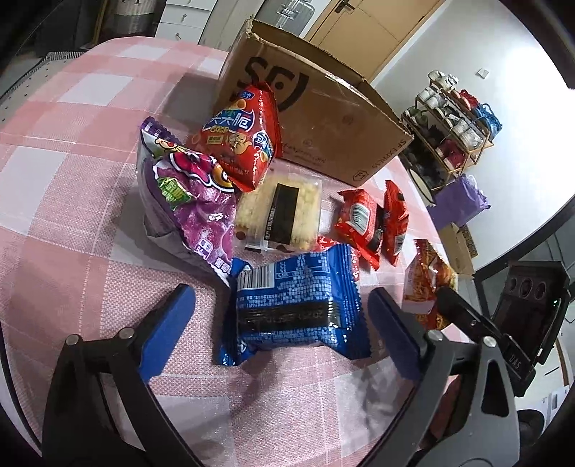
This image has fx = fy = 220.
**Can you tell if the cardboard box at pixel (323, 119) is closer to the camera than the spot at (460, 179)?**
yes

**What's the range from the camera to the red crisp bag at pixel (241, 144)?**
16.6 centimeters

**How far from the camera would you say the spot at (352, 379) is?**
17.0 centimeters

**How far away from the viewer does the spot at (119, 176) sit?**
15.4 centimeters

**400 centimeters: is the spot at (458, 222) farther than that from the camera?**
no

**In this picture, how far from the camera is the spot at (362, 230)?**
24.2 centimeters

